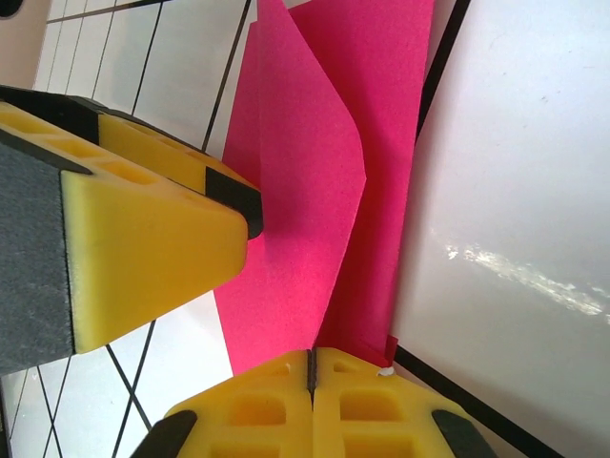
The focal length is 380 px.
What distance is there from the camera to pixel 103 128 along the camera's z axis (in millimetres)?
121

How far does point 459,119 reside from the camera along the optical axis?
87 millimetres

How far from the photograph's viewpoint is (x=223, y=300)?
0.14 m

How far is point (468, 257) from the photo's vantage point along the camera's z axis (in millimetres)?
82

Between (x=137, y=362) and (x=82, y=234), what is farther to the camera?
(x=137, y=362)

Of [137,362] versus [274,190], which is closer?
[274,190]

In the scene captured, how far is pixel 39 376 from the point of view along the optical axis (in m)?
0.31

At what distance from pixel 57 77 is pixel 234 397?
0.47 metres

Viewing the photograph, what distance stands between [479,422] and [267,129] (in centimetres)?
9.8

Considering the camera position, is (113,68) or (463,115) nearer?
(463,115)

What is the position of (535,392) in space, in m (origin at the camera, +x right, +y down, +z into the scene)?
(0.043, 0.030, 0.070)

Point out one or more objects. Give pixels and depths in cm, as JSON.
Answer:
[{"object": "paper", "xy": [305, 191], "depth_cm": 11.0}]

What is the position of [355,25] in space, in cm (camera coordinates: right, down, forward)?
(1.4, -5.9, 10.7)

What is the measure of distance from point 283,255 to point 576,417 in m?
0.08

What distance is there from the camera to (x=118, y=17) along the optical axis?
0.915 feet

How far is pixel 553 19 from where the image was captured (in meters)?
0.07

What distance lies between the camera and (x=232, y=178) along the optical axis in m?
0.12

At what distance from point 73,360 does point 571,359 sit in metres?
0.29
